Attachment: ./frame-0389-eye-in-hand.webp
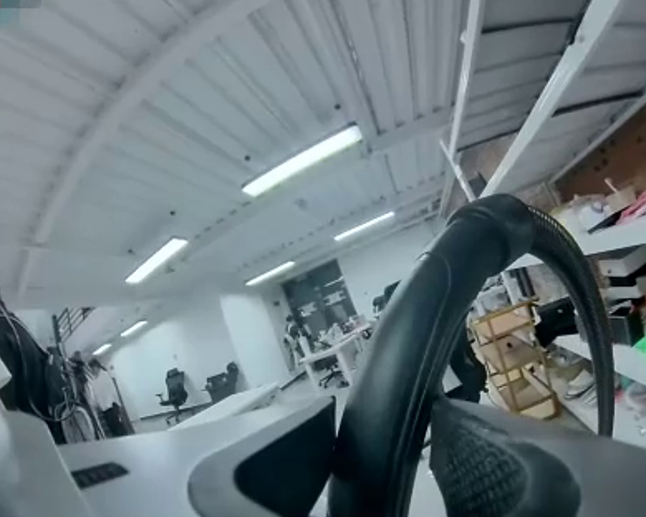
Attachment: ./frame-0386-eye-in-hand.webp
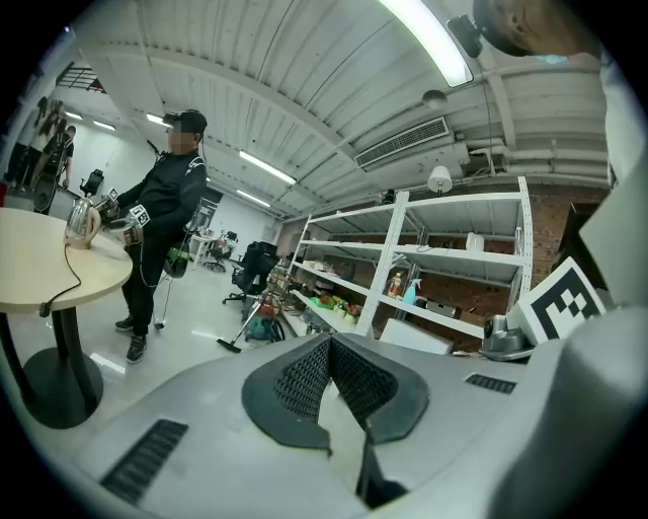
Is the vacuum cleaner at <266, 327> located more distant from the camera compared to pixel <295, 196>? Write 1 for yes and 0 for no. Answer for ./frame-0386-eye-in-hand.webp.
0

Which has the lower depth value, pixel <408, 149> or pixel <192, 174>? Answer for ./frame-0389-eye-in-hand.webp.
pixel <192, 174>

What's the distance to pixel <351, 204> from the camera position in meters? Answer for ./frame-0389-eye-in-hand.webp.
4.47 m

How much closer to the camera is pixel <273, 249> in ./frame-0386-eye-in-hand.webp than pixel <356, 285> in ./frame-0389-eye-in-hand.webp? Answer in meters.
2.76 m

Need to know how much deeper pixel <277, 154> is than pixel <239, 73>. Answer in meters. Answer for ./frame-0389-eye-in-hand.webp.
1.00 m

